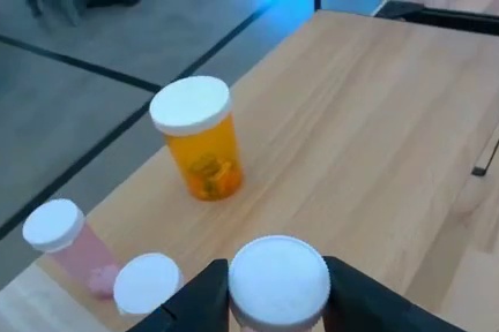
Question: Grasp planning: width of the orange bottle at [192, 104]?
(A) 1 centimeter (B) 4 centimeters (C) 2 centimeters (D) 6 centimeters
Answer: (B)

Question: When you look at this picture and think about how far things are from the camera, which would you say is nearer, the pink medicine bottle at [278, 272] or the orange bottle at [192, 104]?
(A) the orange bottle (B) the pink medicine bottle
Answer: (B)

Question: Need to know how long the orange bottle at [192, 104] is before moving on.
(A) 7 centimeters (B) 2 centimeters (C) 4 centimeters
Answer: (A)

